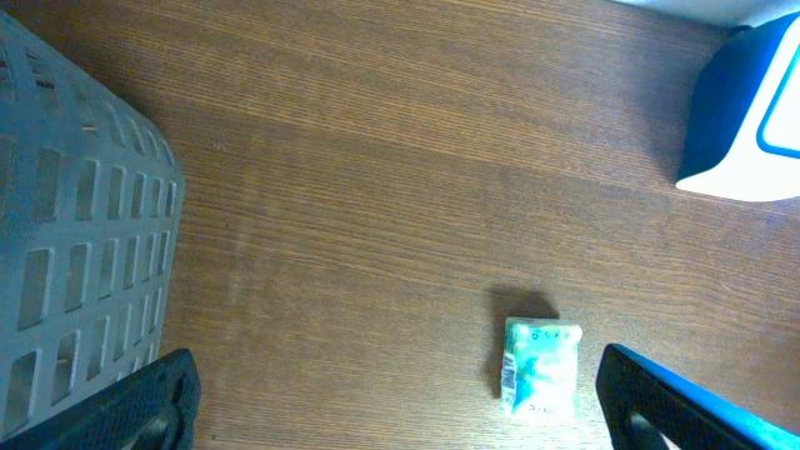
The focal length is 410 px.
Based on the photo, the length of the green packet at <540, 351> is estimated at 77 millimeters.
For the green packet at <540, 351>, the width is 53 millimeters.
